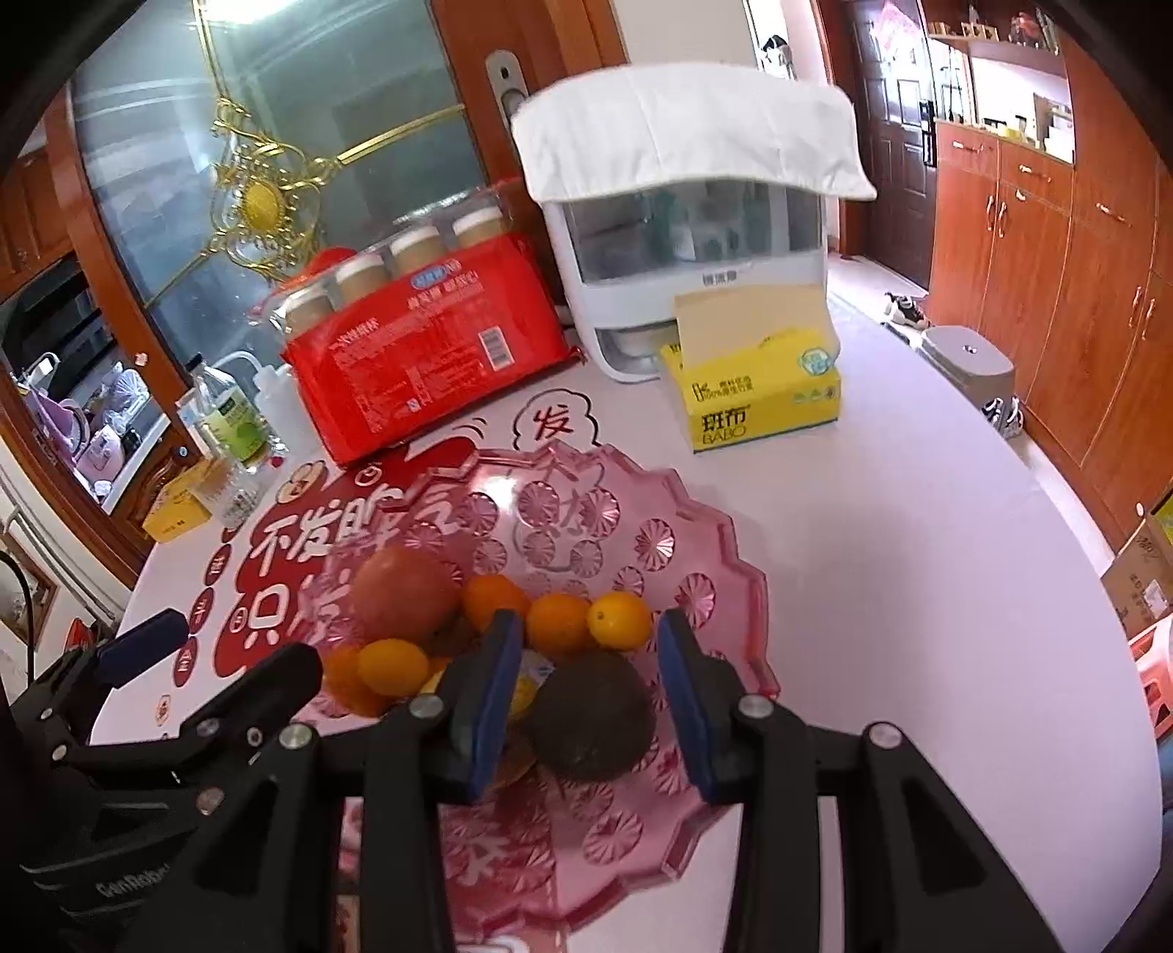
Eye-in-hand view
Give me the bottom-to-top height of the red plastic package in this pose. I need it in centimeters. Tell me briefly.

The red plastic package rises 14.7 cm from the table.

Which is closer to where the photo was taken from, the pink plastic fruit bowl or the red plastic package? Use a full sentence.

From the camera's viewpoint, the closer of the pink plastic fruit bowl and the red plastic package is the pink plastic fruit bowl.

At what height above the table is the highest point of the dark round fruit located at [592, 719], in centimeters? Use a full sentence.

The top of the dark round fruit located at [592, 719] is 7.2 cm above the table.

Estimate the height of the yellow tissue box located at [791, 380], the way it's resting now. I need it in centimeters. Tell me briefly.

The yellow tissue box located at [791, 380] stands 6.8 cm high.

